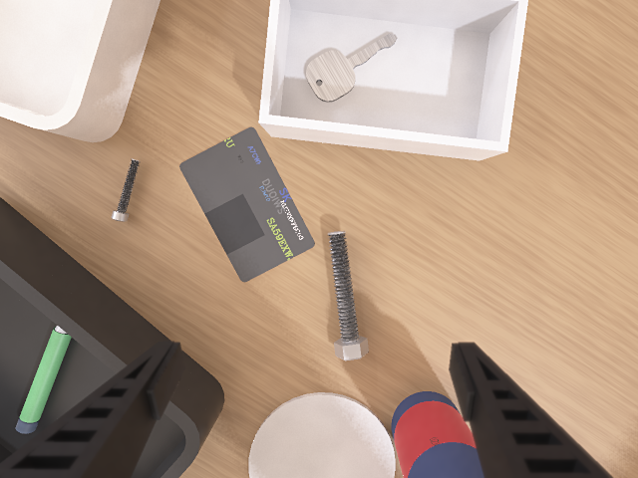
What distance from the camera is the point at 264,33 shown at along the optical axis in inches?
10.89

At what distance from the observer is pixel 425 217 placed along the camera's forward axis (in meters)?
0.281

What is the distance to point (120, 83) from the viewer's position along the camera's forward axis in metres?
0.267

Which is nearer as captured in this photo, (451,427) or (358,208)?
(451,427)

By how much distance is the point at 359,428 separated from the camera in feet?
0.948

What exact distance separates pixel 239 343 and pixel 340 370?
69 millimetres

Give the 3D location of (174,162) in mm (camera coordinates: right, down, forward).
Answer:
(-91, -48, 285)

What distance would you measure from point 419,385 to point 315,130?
0.585ft

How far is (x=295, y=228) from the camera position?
284mm

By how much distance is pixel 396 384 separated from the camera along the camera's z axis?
0.290m

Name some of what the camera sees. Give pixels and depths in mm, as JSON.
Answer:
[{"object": "card", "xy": [247, 204], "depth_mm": 284}, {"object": "bottle", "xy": [434, 438], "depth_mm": 233}, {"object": "bin", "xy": [11, 340], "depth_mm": 294}, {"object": "key", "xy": [340, 70], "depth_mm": 270}, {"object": "tray", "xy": [402, 83], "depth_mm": 273}, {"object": "bolt", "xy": [345, 303], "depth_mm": 273}]

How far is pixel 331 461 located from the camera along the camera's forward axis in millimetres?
291

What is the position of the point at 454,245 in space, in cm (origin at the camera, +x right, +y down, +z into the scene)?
(8.8, 0.4, 28.2)

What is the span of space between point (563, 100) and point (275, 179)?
7.51 inches

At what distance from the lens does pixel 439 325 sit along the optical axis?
11.26 inches

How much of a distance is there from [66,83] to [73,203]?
7.4 centimetres
